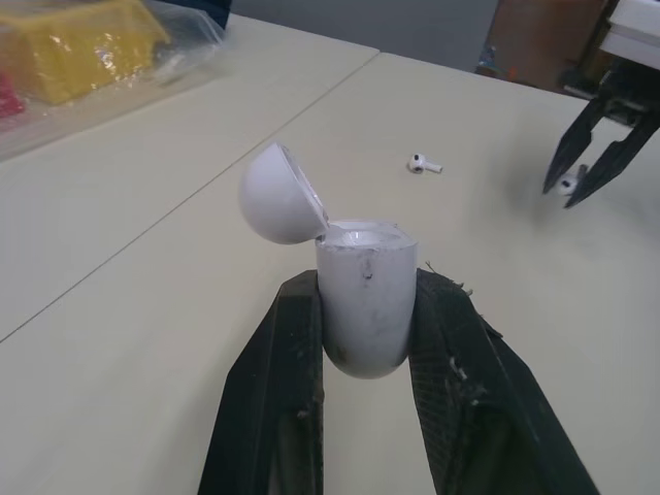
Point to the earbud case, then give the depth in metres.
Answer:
[367,310], 0.075 metres

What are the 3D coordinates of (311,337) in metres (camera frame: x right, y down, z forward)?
(-0.004, 0.015, 0.068)

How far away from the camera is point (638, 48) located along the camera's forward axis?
0.697 ft

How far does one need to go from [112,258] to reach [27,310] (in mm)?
49

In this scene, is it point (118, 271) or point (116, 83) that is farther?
point (116, 83)

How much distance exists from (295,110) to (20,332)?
0.311 metres

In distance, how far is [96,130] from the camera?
13.44 inches

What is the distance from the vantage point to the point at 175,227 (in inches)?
10.03

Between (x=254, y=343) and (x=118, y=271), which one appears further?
(x=118, y=271)

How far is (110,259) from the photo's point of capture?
22.9 cm

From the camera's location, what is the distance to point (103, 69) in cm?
40.2

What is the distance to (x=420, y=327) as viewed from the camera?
0.254 feet

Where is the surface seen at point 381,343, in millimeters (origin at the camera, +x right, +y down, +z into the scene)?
(9, 18, 78)

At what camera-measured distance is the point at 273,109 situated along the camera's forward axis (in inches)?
16.10

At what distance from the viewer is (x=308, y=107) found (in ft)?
1.378

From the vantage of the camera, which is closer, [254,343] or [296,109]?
[254,343]

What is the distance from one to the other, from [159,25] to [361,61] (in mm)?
268

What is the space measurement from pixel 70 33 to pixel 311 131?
261 millimetres
